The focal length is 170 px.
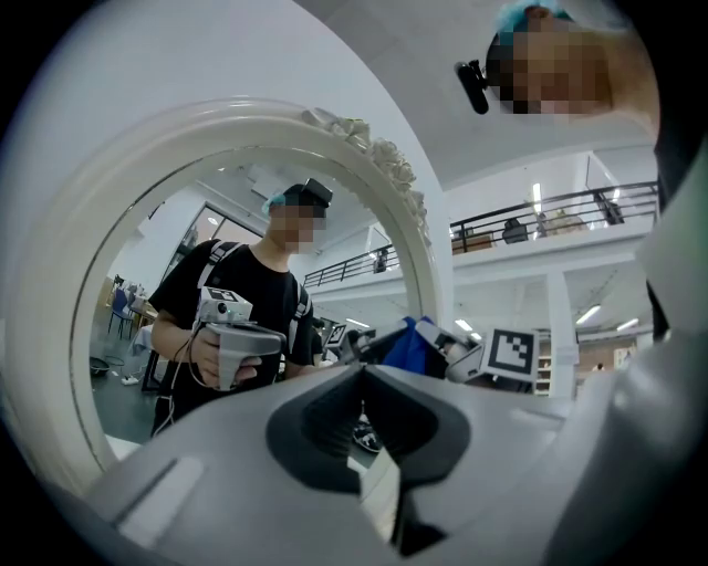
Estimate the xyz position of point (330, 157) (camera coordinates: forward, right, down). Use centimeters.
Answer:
(19.8, -3.6, -17.4)

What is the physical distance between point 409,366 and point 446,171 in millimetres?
3974

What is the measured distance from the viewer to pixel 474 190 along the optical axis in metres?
2.822

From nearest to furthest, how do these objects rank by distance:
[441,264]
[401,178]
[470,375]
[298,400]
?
[298,400], [470,375], [401,178], [441,264]

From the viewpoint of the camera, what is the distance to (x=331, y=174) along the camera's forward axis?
0.769ft

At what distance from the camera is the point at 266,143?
136 mm

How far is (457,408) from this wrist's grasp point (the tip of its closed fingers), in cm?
6.7

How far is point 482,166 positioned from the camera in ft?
7.991

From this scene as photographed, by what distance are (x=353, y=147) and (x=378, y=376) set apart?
0.874ft

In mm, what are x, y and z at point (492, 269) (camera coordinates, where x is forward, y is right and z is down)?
(1976, 1920, -196)

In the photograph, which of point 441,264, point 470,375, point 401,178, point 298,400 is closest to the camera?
point 298,400

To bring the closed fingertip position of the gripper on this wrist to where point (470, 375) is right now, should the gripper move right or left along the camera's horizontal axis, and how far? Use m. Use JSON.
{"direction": "right", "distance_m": 0.124}

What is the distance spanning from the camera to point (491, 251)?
1997 millimetres

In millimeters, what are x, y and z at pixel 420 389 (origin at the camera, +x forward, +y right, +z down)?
(70, 31, 51)

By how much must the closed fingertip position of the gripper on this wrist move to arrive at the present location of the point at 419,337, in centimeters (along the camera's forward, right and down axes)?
(16.1, 10.1, 4.1)

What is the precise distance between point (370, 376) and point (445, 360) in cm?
18.9

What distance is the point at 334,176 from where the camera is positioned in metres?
0.241

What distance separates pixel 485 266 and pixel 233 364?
9.120 ft

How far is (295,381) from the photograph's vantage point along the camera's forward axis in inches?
3.17

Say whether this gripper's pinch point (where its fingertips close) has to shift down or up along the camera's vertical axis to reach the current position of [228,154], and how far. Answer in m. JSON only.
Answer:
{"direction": "up", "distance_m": 0.183}

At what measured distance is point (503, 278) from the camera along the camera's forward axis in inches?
72.64

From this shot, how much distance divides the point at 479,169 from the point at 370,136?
3.962 metres

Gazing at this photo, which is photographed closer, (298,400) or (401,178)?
(298,400)

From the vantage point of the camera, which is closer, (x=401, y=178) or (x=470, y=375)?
(x=470, y=375)

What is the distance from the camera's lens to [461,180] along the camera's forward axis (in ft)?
9.457

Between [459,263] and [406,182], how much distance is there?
8.212 feet

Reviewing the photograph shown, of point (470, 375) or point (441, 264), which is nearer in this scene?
point (470, 375)
